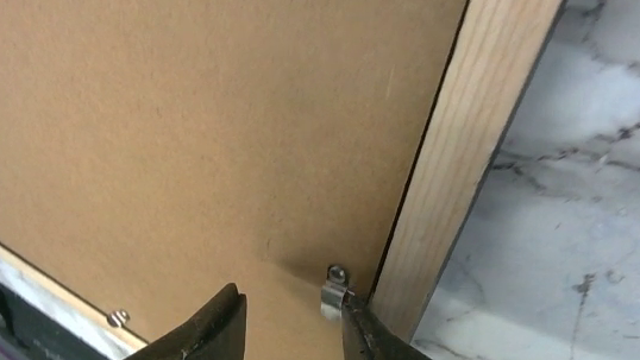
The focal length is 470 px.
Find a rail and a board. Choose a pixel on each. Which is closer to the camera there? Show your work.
Rail: at (475, 133), depth: about 10.2 cm
Board: at (188, 109), depth: about 14.9 cm
Comparison: 10.2 < 14.9
Closer to the camera: rail
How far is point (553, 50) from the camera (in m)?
0.099
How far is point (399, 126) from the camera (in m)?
0.116
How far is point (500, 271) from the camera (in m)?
0.136
